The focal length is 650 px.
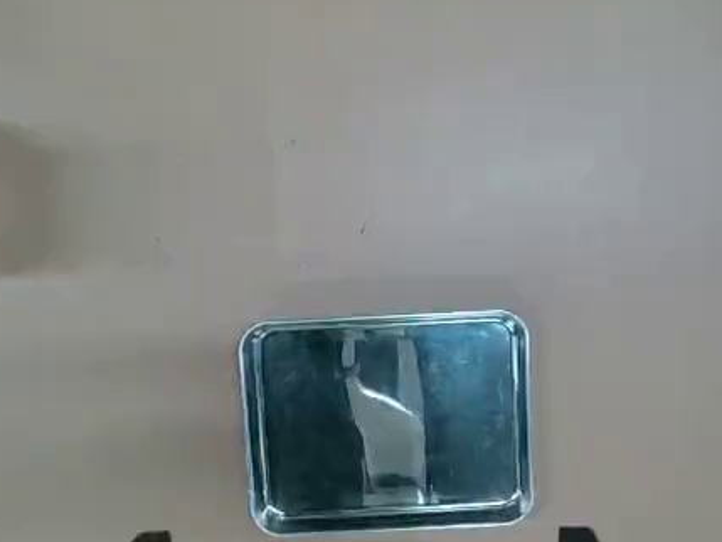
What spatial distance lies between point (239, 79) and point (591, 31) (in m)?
0.323

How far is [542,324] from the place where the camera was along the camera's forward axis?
60.2 centimetres

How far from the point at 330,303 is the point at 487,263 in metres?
0.151

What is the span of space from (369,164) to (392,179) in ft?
0.084

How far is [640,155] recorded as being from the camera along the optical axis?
0.591 meters

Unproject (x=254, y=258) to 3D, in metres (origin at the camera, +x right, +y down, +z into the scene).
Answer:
(-0.097, -0.011, 0.616)

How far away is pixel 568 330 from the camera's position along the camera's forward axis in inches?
23.66

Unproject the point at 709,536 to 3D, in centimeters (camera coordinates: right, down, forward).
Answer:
(34.1, 25.9, 59.9)

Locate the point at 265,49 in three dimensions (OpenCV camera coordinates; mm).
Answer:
(-86, -200, 608)

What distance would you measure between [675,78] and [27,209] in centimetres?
60.9

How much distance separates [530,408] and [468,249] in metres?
0.162

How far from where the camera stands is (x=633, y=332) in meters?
0.597

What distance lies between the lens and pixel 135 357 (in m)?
0.625

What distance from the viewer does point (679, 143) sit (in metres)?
0.588

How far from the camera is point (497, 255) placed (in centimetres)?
60.2

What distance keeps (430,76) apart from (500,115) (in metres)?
0.073

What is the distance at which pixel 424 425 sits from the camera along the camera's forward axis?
0.605 m

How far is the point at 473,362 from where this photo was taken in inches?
23.61
